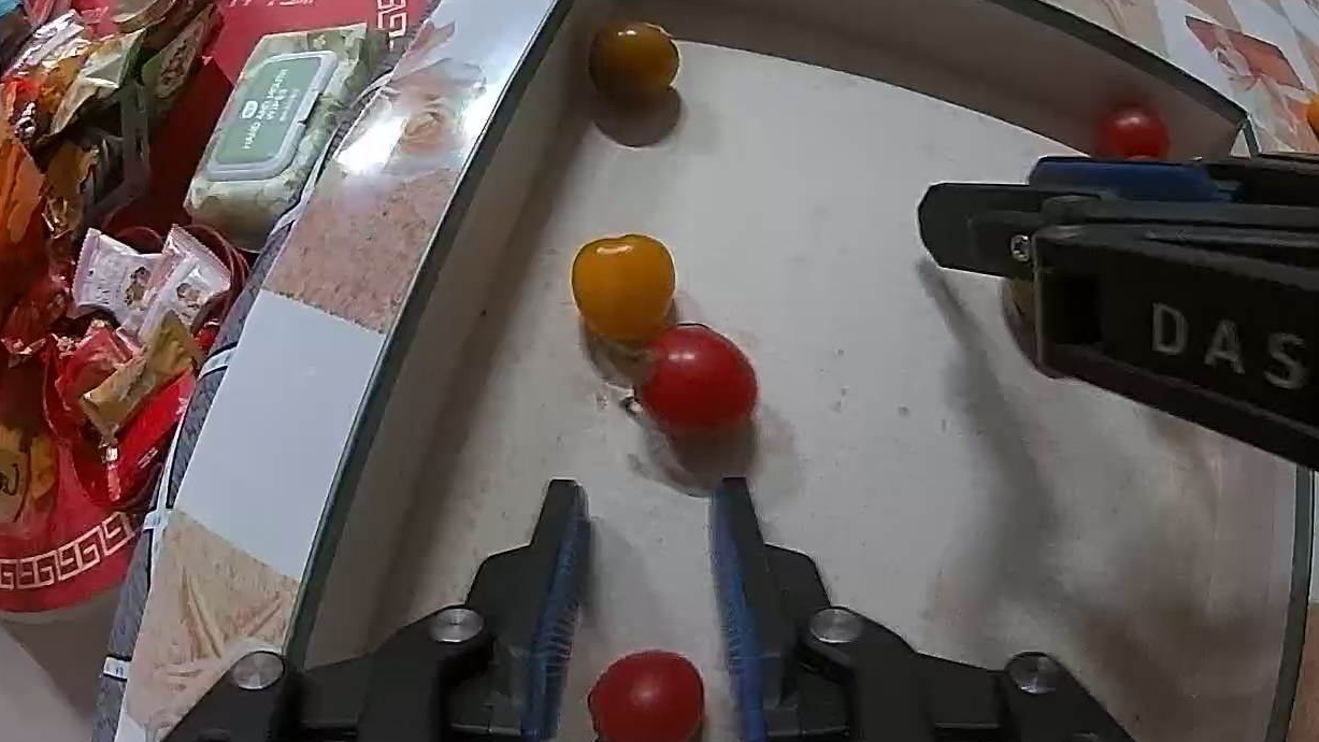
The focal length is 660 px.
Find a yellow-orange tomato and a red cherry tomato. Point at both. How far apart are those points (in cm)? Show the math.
Yellow-orange tomato: at (621, 280), depth ≈ 13.0 cm
Red cherry tomato: at (699, 382), depth ≈ 12.0 cm
Gap in the image plane ≈ 2.4 cm
Depth gap = 13.0 - 12.0 = 1.0 cm
Straight-line distance = √(gap in the image plane² + depth gap²) = √(2.4² + 1.0²) = 2.6 cm
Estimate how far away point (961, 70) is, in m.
0.176
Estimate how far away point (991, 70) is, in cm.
17.2
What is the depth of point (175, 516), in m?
0.132
